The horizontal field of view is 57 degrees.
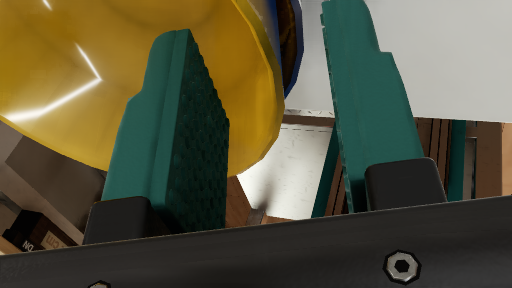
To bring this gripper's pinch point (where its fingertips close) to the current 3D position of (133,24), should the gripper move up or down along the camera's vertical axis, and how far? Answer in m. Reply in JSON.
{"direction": "up", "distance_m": 0.034}

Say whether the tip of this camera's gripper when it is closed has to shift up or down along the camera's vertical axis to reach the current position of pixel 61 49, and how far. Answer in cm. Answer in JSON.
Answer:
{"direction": "up", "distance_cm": 2.2}

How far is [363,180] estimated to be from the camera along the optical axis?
0.262 feet

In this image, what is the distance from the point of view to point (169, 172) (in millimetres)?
90

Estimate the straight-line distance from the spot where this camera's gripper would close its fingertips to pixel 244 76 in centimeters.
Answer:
6.2

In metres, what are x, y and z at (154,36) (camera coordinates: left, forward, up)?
(0.046, 0.214, 0.049)

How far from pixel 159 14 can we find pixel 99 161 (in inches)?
2.79

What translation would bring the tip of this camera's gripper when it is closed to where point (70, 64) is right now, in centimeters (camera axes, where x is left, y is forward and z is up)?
(8.9, 8.6, 1.6)

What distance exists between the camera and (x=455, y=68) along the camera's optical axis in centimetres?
22.3

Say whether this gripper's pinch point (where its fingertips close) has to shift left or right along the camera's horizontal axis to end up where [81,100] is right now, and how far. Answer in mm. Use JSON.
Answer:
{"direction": "left", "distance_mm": 84}

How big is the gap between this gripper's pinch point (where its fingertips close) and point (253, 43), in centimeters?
5.3

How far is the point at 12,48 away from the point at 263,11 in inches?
5.14

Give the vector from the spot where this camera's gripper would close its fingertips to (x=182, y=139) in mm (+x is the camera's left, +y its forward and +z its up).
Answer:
(19, -29, -19)

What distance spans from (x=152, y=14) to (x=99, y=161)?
0.229 feet

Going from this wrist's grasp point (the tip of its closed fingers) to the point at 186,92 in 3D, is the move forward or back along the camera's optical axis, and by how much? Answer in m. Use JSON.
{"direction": "back", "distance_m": 0.022}

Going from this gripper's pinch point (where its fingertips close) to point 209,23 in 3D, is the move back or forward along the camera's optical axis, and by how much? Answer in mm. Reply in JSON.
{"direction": "forward", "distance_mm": 69}

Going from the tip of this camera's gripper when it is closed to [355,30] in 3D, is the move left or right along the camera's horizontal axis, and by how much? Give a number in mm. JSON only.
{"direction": "right", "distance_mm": 18}

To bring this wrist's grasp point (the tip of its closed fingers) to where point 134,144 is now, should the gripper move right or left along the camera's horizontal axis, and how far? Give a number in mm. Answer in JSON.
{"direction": "left", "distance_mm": 28}

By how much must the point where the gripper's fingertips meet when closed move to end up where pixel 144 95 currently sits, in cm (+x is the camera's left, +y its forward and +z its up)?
(2.8, -2.5, -1.0)

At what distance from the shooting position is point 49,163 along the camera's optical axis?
1.741m
